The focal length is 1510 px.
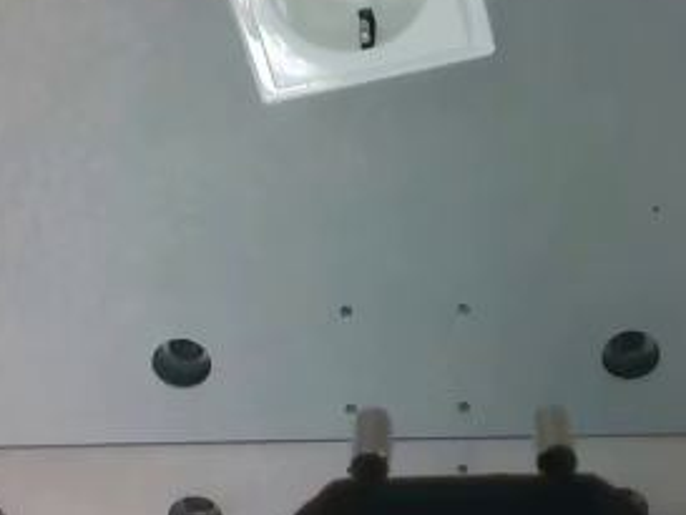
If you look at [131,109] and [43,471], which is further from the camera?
[43,471]

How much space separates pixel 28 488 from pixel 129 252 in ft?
0.31

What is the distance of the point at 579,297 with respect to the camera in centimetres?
46.5

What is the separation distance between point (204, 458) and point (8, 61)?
0.14 meters

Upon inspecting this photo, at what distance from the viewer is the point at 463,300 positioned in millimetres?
467

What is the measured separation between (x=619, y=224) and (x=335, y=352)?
0.316 feet

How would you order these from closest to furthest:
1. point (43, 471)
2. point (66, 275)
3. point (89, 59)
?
point (89, 59) < point (66, 275) < point (43, 471)

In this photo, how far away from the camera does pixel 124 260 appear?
18.28 inches

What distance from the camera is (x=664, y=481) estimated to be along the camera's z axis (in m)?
0.50

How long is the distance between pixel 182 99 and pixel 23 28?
47mm

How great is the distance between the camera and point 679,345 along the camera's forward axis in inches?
18.60

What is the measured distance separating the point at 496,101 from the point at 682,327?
0.10 meters

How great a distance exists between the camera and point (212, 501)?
507 mm

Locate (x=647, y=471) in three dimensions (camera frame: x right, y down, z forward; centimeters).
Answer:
(9.8, 6.9, 49.5)

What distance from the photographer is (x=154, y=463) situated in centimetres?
50.0

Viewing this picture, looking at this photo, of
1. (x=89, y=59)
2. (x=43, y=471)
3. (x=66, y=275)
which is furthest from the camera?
(x=43, y=471)

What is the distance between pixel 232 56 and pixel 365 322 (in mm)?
94

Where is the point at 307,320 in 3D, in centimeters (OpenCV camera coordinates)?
(-1.1, 1.9, 47.2)

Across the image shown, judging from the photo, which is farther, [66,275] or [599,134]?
[66,275]

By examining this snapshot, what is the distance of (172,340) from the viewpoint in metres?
0.48

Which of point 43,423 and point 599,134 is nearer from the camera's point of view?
point 599,134

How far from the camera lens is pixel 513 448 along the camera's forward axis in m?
0.49

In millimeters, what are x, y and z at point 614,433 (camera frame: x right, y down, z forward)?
(87, 57, 489)
